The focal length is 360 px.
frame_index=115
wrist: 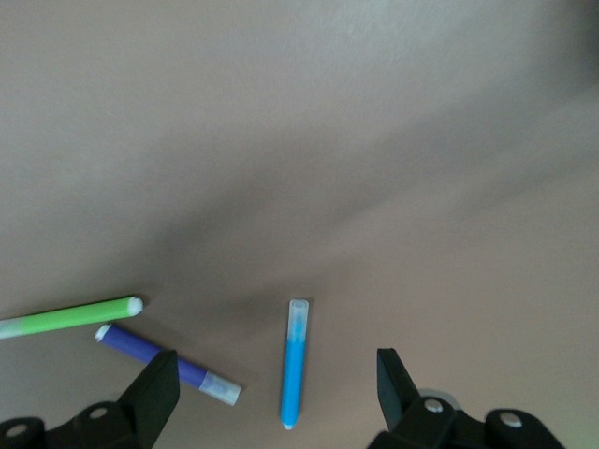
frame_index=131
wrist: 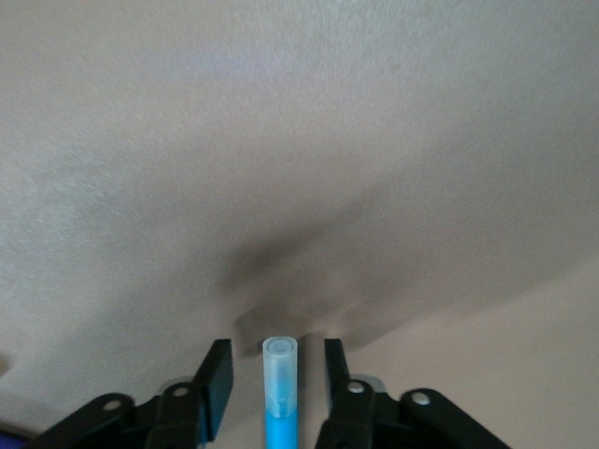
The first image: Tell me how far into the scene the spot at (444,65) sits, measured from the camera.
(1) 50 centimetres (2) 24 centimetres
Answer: 2
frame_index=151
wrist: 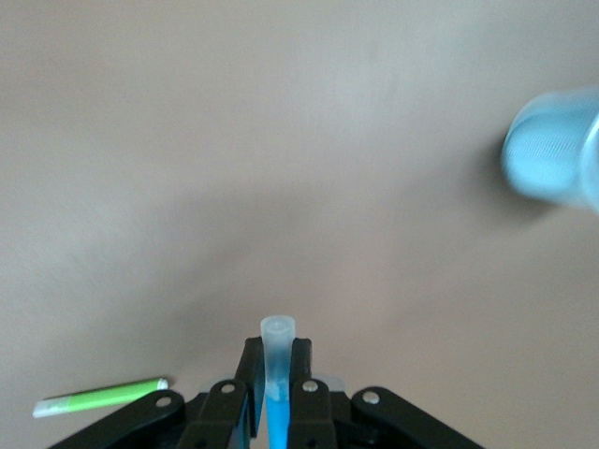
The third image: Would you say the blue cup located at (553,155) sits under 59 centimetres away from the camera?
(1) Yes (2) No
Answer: 1
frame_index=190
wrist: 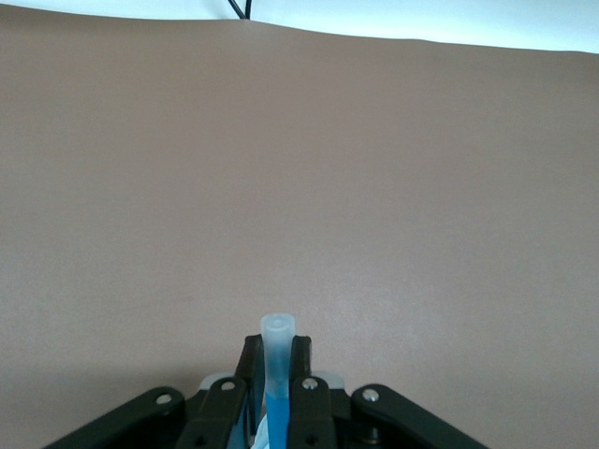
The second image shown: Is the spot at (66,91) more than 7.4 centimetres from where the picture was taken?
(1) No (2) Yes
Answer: 2
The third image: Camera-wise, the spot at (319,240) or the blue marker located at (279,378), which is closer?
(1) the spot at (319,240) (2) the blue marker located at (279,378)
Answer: 2
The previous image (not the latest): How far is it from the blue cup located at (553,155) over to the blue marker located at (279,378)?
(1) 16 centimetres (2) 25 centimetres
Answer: 2
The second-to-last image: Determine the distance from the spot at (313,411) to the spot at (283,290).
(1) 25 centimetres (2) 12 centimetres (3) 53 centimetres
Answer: 1
